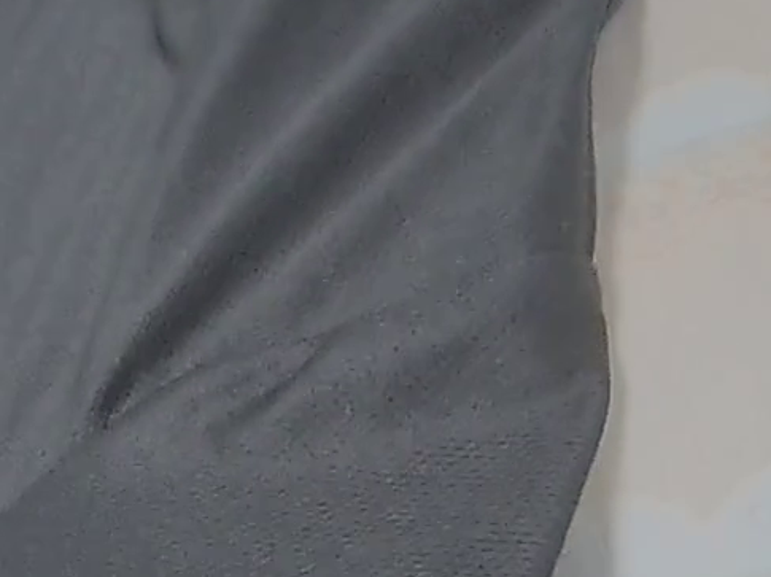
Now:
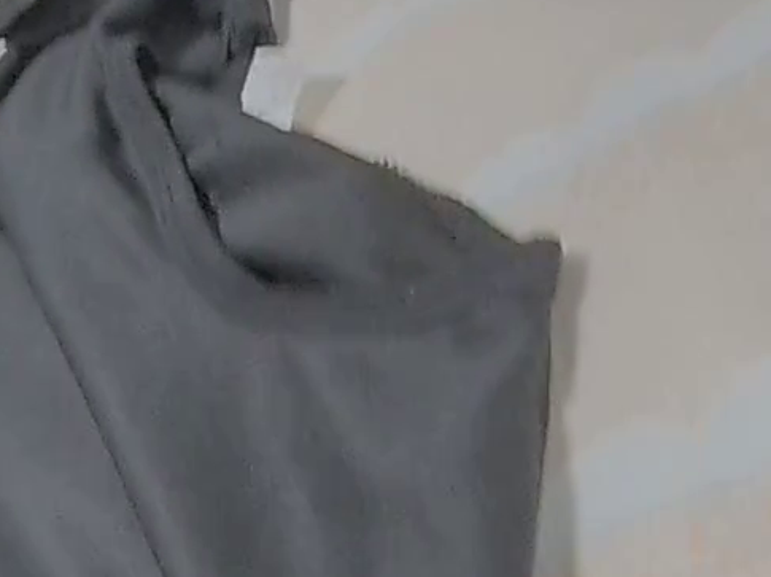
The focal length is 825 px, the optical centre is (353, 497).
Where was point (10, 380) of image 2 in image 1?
[94, 62]
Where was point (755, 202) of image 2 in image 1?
out of view
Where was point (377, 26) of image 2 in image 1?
out of view
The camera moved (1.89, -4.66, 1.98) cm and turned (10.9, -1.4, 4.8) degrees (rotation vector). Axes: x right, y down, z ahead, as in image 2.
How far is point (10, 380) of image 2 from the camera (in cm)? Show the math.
Match in image 1: (94, 62)
Lens distortion: too large to triangulate
Depth ≈ 23.4 cm
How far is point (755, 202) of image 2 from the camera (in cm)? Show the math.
Match in image 1: out of view, so can't triangulate
Depth ≈ 12.8 cm
